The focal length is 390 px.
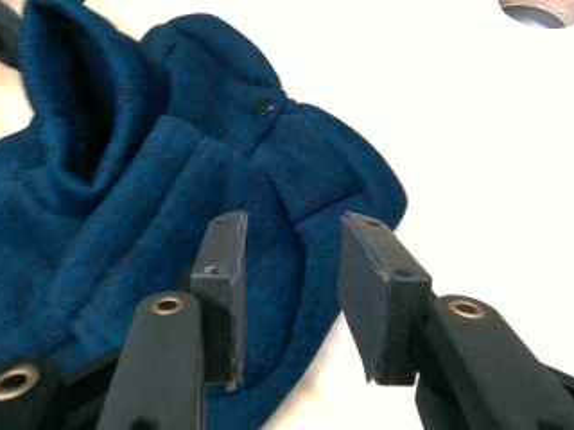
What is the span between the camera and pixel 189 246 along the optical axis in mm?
135

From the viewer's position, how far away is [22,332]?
0.14 metres

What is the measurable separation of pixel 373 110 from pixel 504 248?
0.10 metres

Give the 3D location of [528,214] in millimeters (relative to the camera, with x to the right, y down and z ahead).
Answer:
(110, 0, 187)

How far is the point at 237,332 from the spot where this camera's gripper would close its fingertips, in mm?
42

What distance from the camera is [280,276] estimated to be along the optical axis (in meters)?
0.14

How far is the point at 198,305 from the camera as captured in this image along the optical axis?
68 mm

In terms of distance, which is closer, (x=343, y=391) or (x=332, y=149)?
(x=343, y=391)

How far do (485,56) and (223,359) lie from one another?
0.784 feet

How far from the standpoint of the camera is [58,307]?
13.9 cm

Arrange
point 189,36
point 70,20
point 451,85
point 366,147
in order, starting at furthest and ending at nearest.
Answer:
point 451,85
point 189,36
point 366,147
point 70,20

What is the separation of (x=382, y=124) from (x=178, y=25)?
0.405 ft

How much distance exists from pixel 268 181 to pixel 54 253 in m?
0.09

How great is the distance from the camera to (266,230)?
151mm

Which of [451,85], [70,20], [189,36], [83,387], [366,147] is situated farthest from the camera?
[451,85]

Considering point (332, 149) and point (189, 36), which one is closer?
point (332, 149)

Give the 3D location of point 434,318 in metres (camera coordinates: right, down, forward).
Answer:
(0.025, 0.018, 0.069)

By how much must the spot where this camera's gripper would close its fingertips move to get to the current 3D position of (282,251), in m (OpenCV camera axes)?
(-0.001, 0.008, 0.038)

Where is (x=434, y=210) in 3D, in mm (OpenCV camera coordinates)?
(69, -2, 189)

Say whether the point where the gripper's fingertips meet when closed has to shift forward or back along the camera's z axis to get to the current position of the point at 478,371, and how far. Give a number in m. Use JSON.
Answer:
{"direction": "back", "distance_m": 0.058}

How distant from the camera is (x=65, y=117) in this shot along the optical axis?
144 mm

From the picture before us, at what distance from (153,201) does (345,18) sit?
18.9 centimetres

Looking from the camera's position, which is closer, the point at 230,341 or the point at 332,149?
the point at 230,341

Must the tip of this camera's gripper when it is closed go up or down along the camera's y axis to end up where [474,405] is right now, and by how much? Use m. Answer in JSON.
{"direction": "down", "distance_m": 0.018}

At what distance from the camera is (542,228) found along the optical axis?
18.4 cm

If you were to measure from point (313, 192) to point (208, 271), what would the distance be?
0.313 feet

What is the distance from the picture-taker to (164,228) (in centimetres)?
13.8
